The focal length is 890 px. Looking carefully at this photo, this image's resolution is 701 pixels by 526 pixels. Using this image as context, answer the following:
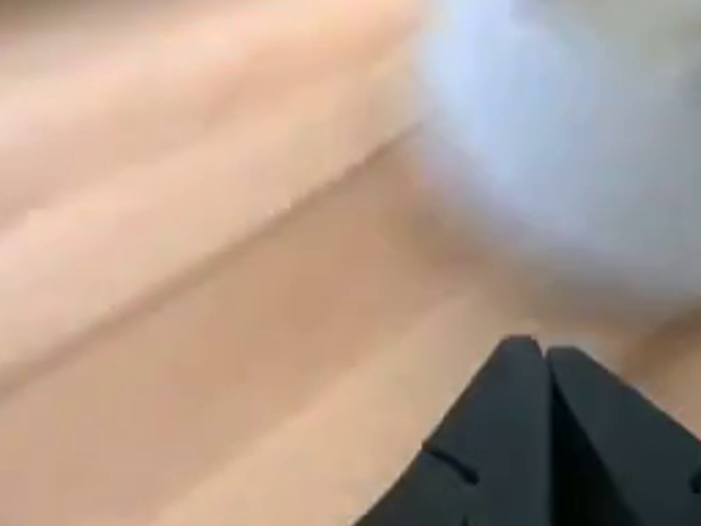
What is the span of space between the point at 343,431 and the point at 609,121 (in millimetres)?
100

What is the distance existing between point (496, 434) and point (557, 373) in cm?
1.7

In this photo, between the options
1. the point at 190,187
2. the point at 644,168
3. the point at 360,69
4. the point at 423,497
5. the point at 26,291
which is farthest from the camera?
the point at 360,69

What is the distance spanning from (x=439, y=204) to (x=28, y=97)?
12.5 cm

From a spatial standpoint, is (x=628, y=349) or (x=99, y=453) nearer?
(x=99, y=453)

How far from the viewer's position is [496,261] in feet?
0.866

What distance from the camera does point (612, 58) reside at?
7.72 inches

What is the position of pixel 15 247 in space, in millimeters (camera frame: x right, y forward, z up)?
(-85, 241, 4)

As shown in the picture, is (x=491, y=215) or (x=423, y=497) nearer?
(x=423, y=497)

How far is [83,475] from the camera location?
207 millimetres

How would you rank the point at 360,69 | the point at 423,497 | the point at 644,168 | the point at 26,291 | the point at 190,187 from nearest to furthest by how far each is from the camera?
the point at 423,497
the point at 644,168
the point at 26,291
the point at 190,187
the point at 360,69

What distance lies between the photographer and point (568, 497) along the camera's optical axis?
8.4 cm

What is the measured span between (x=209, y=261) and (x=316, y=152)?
0.176 ft

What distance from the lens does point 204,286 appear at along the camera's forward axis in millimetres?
243

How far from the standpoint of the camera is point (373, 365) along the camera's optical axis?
235mm

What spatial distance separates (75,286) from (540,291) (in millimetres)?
127

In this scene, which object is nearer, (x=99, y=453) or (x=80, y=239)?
(x=99, y=453)

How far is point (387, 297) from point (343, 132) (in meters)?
0.064

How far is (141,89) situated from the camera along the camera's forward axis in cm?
28.3

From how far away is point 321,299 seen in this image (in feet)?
0.806

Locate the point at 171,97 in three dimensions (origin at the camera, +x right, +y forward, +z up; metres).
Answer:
(-0.054, 0.282, 0.052)

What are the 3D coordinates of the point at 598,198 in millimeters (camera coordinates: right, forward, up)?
(64, 223, 17)

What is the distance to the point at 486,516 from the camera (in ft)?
0.213
